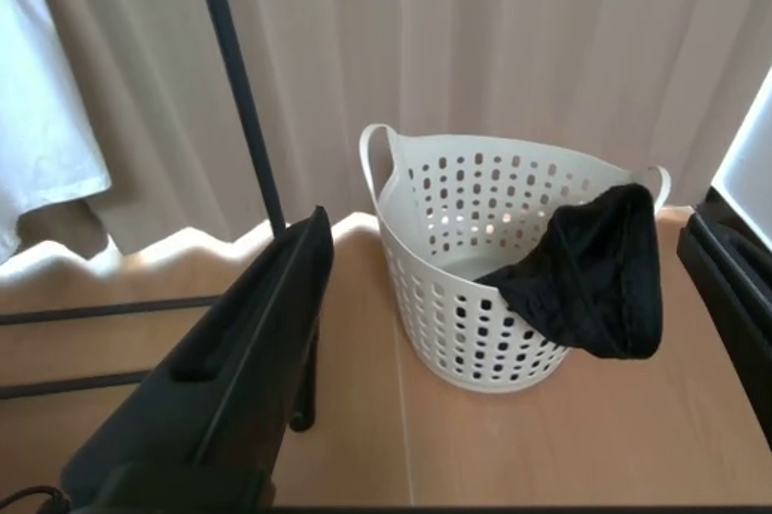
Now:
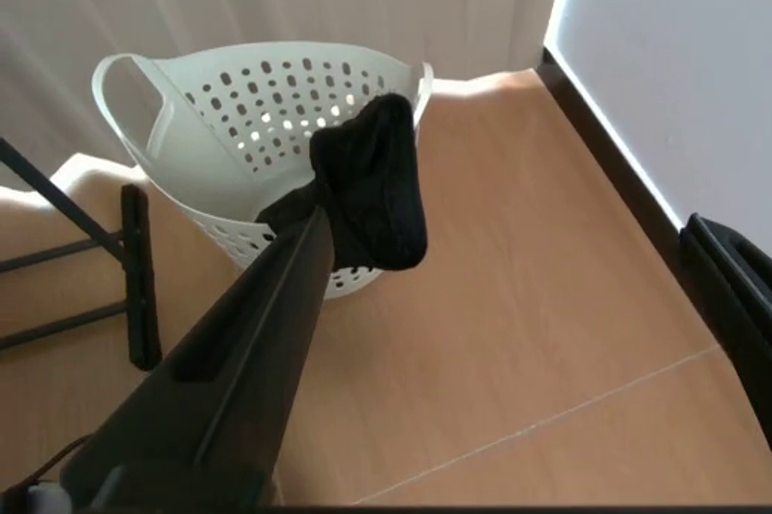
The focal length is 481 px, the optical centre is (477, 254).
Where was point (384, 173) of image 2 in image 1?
[619, 258]
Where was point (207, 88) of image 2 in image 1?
[426, 168]
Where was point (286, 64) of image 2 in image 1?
[497, 158]
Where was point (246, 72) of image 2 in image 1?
[460, 160]
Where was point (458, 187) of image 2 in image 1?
hidden
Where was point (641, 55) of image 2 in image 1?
out of view
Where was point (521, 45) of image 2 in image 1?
[690, 180]
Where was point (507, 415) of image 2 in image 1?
out of view
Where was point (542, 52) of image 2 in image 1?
[707, 191]
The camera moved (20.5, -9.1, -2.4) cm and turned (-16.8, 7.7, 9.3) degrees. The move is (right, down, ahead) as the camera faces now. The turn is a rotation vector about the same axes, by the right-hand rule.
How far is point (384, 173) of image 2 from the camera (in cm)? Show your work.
Match in image 1: (619, 258)
Lens distortion: small
With the camera's turn undone = (619, 258) rotated by (16.8, -7.7, -9.3) degrees = (543, 97)
Shift in x = 543 − 384 = 159 px
Pixels from centre = 543 − 477 = 66 px
Depth = (focal length × move right − pixels from centre × move ahead) / shift = (481 × 20.5 − 66 × (-2.4)) / 159 = (9860.5 − (-158.4)) / 159 = 10018.9 / 159 = 63.0 cm
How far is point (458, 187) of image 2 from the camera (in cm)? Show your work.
Match in image 1: hidden, so can't triangulate
Depth ≈ 108.4 cm
